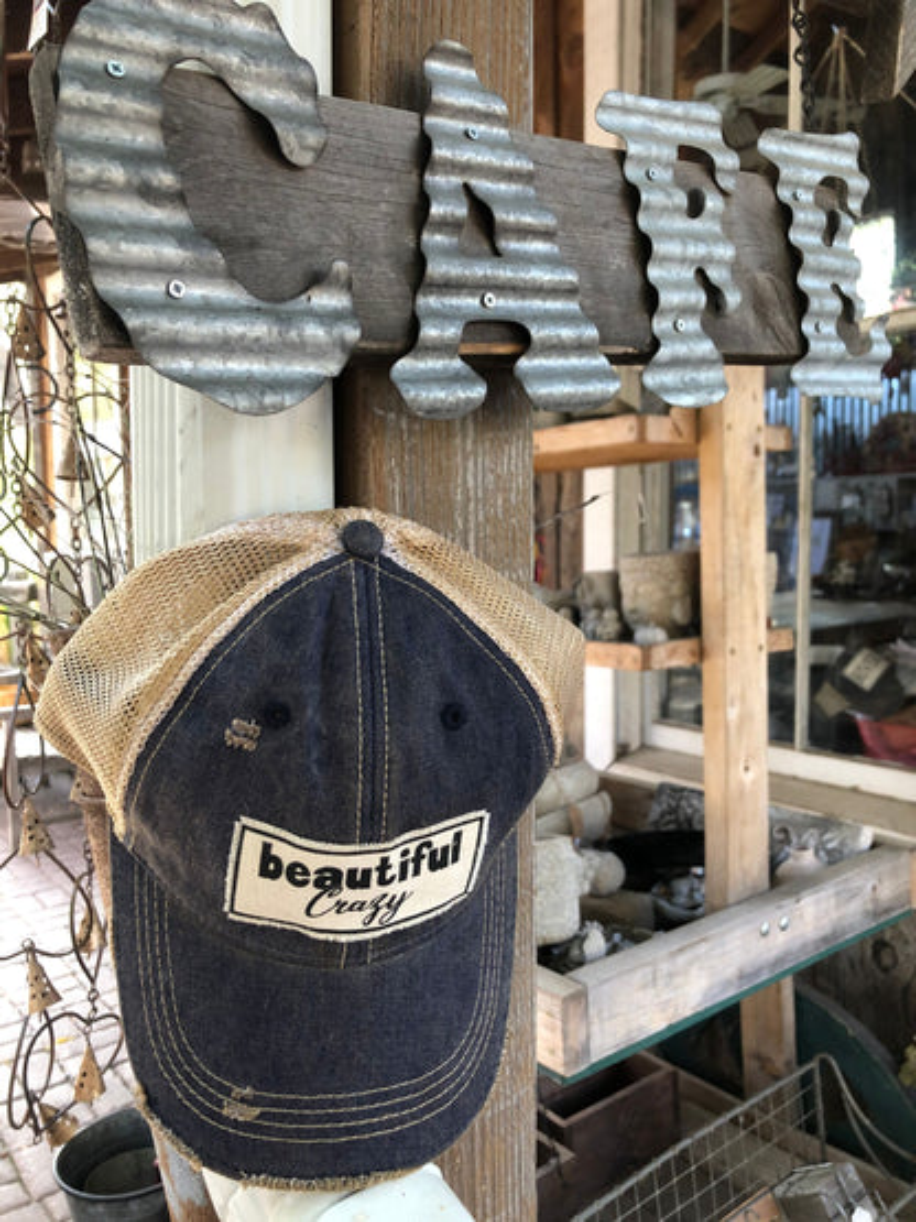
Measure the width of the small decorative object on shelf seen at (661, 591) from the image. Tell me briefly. Just about 7.7 centimetres.
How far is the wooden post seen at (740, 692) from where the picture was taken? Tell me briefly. Looks like 114.6 centimetres.
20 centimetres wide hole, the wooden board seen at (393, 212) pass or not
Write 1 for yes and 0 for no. 1
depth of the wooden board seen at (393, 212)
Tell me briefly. Depth: 56.6 centimetres.
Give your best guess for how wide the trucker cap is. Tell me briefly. 14.8 centimetres, roughly.
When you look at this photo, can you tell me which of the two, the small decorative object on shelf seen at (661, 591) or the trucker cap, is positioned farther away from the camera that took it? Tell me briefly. The small decorative object on shelf, I'd say.
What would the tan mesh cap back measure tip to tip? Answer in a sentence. It's about 18.2 centimetres long.
